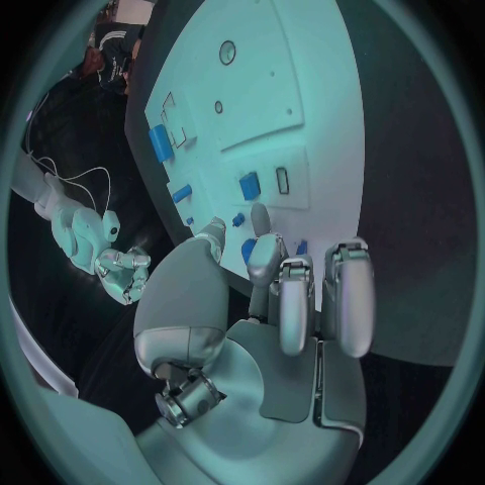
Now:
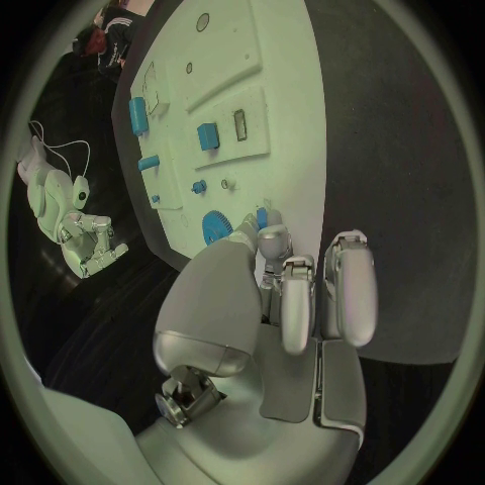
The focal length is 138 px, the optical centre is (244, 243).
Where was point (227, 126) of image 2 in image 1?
[269, 179]
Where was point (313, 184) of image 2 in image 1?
[346, 237]
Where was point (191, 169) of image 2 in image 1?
[228, 204]
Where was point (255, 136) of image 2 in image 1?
[297, 193]
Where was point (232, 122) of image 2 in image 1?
[274, 176]
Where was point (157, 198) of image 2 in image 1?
[191, 220]
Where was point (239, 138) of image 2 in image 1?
[281, 192]
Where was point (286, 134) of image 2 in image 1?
[326, 195]
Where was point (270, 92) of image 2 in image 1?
[312, 152]
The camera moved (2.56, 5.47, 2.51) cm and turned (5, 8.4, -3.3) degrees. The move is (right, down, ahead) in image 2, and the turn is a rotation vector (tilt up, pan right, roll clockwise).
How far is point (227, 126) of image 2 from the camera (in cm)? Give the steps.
Match in image 1: (269, 179)
Lens distortion: too large to triangulate
Depth ~ 12.2 cm
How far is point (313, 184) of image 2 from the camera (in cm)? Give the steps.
Match in image 1: (346, 237)
Lens distortion: too large to triangulate
Depth ~ 11.1 cm
